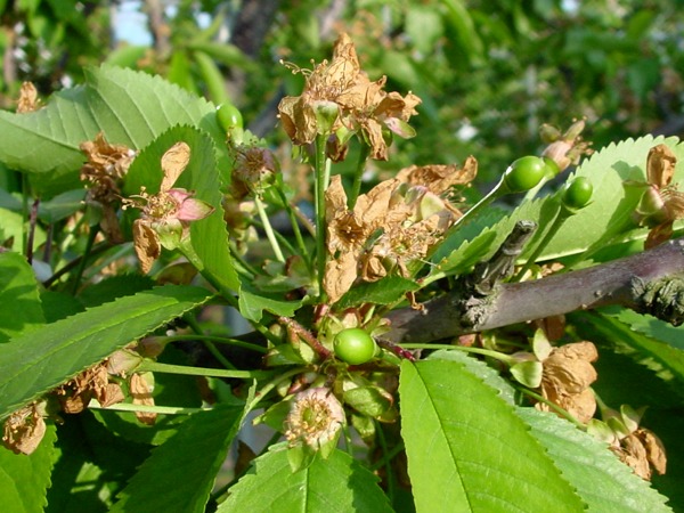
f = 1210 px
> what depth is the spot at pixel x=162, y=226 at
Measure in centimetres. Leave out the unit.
24.4
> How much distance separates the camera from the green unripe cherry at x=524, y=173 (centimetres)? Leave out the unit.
25.1
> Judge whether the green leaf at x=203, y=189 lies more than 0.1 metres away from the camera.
yes
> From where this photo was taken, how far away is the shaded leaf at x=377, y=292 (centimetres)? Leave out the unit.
24.7
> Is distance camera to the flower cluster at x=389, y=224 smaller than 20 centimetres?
no
